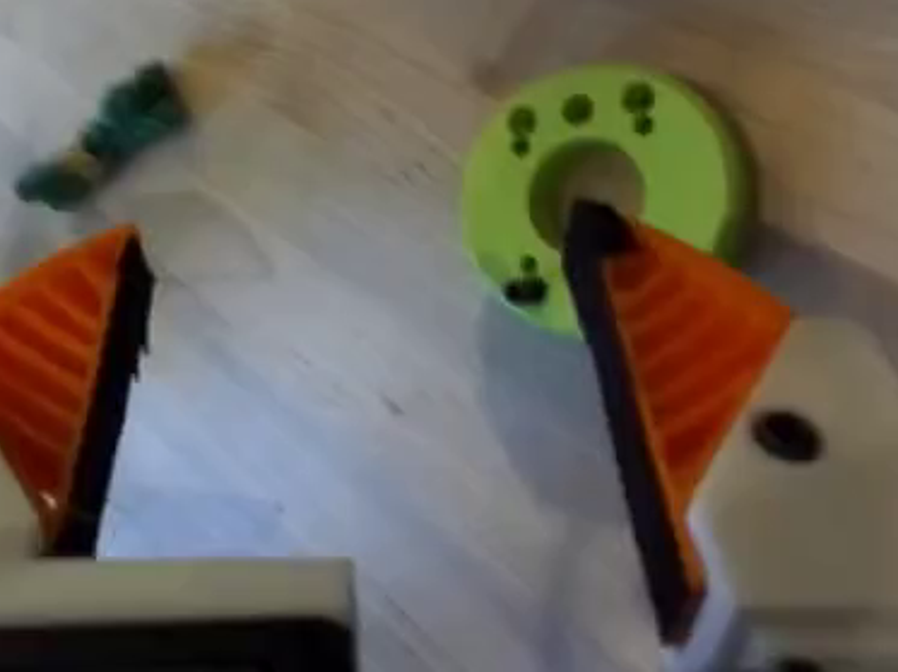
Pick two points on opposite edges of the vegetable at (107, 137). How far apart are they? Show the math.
Real size ≈ 9.9 cm
Opposite edges: (23, 199), (177, 87)
Apparent size = √((177 - 23)² + (199 - 87)²) = 190 px
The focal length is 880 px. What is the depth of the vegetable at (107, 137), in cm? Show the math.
Depth = focal length · real size / apparent size = 880 · 9.9 / 190 = 45.9 cm
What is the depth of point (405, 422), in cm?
33.6
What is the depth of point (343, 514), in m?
0.346
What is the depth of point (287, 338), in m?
0.373
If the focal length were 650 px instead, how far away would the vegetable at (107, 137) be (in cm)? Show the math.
Depth = focal length · real size / apparent size = 650 · 9.9 / 190 = 33.9 cm
